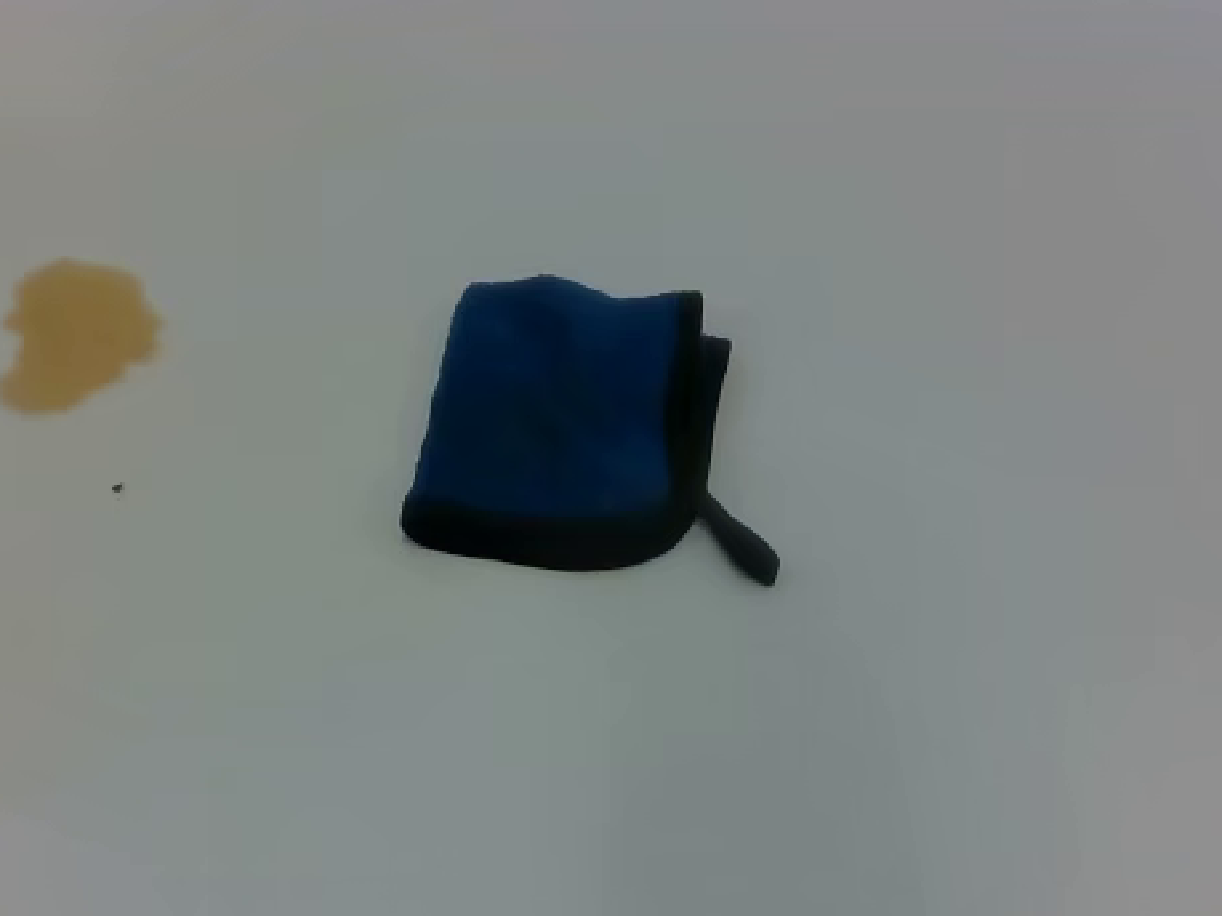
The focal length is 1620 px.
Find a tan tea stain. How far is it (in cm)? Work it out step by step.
Position in the image: (75, 334)
Edge pixels: (8, 331), (158, 350)
Size in the image = sqrt((158 - 8)^2 + (350 - 331)^2) = 151 px
True size: about 6.1 cm
Depth = focal length * true size / size in the image = 1620 * 6.1 / 151 = 65.4 cm
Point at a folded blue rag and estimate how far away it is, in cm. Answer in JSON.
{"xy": [560, 427], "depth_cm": 58.5}
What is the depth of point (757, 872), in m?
0.511
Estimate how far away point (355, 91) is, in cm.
71.1
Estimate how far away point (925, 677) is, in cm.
54.7
